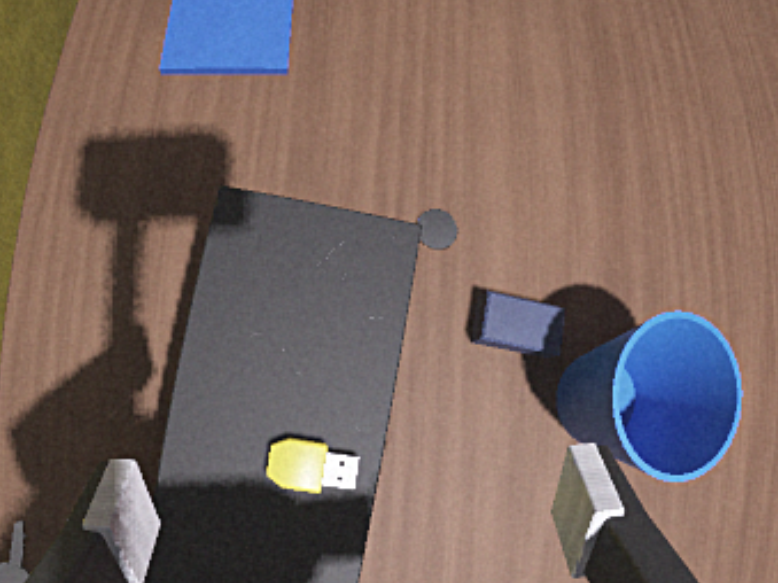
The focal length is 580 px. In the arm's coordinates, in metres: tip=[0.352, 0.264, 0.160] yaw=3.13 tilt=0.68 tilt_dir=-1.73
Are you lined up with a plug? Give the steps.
Plug: pixel (310, 467)
Where the gripper would land if lowered straight down: (333, 461)
Offset right in the image: about -0.008 m
Offset up in the image: about -0.002 m
Image right, in the arm's axes = (cos(yaw), sin(yaw)) = (cos(3.13), sin(3.13)) = (-1.000, 0.012)
Image up, in the arm's axes = (-sin(yaw), cos(yaw)) = (-0.012, -1.000)
Move = offset right * image right + offset up * image up = -0.008 * (-1.000, 0.012) + (-0.002) * (-0.012, -1.000) = (0.008, 0.002) m
New position = tip + move = (0.352, 0.264) + (0.008, 0.002) = (0.360, 0.266) m
Distance to move = sqrt(0.008^2 + 0.002^2) = 0.008 m
Lined up (within 0.02 m)? 0.008 < 0.02, so yes
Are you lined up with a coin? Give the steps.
Coin: pixel (437, 230)
Where the gripper would land if lowered straight down: (333, 461)
Offset right in the image: about 0.064 m
Offset up in the image: about 0.109 m
Image right, in the arm's axes = (cos(yaw), sin(yaw)) = (cos(3.13), sin(3.13)) = (-1.000, 0.012)
Image up, in the arm's axes = (-sin(yaw), cos(yaw)) = (-0.012, -1.000)
Move = offset right * image right + offset up * image up = 0.064 * (-1.000, 0.012) + 0.109 * (-0.012, -1.000) = (-0.065, -0.108) m
New position = tip + move = (0.352, 0.264) + (-0.065, -0.108) = (0.287, 0.156) m
Distance to move = sqrt((-0.065)^2 + (-0.108)^2) = 0.126 m
Lined up (within 0.02 m)? 0.126 >= 0.02, so no
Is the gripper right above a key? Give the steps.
Key: pixel (12, 568)
Where the gripper would land if lowered straight down: (333, 461)
Offset right in the image: about -0.172 m
Offset up in the image: about -0.070 m
Image right, in the arm's axes = (cos(yaw), sin(yaw)) = (cos(3.13), sin(3.13)) = (-1.000, 0.012)
Image up, in the arm's axes = (-sin(yaw), cos(yaw)) = (-0.012, -1.000)
Move = offset right * image right + offset up * image up = -0.172 * (-1.000, 0.012) + (-0.070) * (-0.012, -1.000) = (0.173, 0.068) m
New position = tip + move = (0.352, 0.264) + (0.173, 0.068) = (0.525, 0.332) m
Distance to move = sqrt(0.173^2 + 0.068^2) = 0.186 m
Lined up (within 0.02 m)? 0.186 >= 0.02, so no
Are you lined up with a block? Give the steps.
Block: pixel (517, 324)
Where the gripper would land if lowered straight down: (333, 461)
Offset right in the image: about 0.098 m
Offset up in the image: about 0.055 m
Image right, in the arm's axes = (cos(yaw), sin(yaw)) = (cos(3.13), sin(3.13)) = (-1.000, 0.012)
Image up, in the arm's axes = (-sin(yaw), cos(yaw)) = (-0.012, -1.000)
Move = offset right * image right + offset up * image up = 0.098 * (-1.000, 0.012) + 0.055 * (-0.012, -1.000) = (-0.099, -0.054) m
New position = tip + move = (0.352, 0.264) + (-0.099, -0.054) = (0.253, 0.210) m
Distance to move = sqrt((-0.099)^2 + (-0.054)^2) = 0.113 m
Lined up (within 0.02 m)? 0.113 >= 0.02, so no
